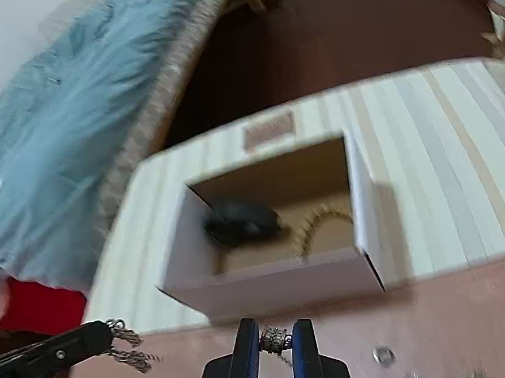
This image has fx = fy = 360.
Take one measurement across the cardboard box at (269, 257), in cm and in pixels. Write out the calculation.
Real size ≈ 14.0 cm
Opposite edges: (251, 162), (280, 310)
Size in pixels = √((280 - 251)² + (310 - 162)²) = 151 px
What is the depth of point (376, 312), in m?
0.27
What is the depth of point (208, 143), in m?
0.51
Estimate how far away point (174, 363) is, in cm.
33.6
